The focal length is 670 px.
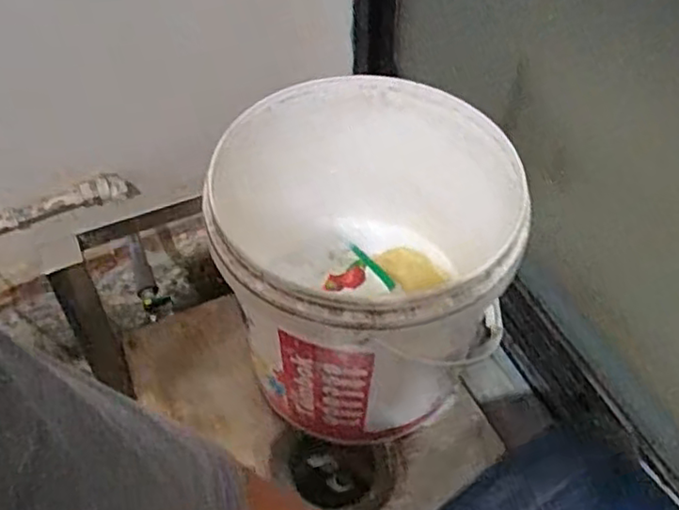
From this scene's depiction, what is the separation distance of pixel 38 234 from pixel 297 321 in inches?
28.94

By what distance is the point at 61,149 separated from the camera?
100.8 centimetres

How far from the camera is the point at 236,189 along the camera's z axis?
31.86 inches

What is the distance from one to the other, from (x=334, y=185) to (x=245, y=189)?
0.357 feet

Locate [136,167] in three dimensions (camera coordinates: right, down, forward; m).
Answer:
(-0.337, -0.147, 1.110)

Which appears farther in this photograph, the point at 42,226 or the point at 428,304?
the point at 42,226

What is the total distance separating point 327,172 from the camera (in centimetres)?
81.1

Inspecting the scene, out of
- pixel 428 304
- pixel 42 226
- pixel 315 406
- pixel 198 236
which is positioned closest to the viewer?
pixel 428 304

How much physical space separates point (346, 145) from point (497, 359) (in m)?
0.330

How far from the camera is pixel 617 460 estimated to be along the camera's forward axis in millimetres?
509

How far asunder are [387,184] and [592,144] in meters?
0.245

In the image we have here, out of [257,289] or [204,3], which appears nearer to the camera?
[257,289]

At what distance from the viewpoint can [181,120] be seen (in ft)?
3.583

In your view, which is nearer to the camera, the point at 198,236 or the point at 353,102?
the point at 353,102

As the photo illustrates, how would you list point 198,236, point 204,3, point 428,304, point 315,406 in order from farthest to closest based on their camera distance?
point 198,236, point 204,3, point 315,406, point 428,304

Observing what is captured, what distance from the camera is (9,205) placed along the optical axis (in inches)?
43.52

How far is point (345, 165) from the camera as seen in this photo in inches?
31.65

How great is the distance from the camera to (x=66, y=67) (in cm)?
86.8

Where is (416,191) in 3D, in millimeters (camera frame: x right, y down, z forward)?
(96, -80, 824)

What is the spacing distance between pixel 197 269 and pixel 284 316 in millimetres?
806

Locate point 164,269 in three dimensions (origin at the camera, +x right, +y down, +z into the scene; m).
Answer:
(-0.344, 0.027, 1.326)

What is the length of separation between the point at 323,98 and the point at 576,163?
28.5 cm

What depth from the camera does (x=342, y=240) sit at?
871 millimetres
